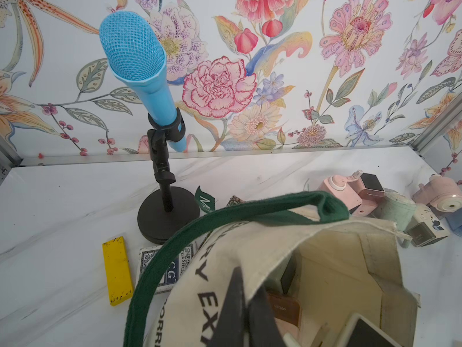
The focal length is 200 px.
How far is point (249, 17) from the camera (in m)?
0.34
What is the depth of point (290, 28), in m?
0.36
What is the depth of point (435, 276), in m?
0.40
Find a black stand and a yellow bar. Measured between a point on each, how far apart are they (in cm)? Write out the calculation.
Black stand: pixel (169, 207), depth ≈ 35.5 cm
Yellow bar: pixel (119, 279), depth ≈ 29.2 cm
Gap across the image ≈ 10.1 cm
Depth gap = 35.5 − 29.2 = 6.3 cm
Total distance = √(gap across the image² + depth gap²) = √(10.1² + 6.3²) = 11.9 cm
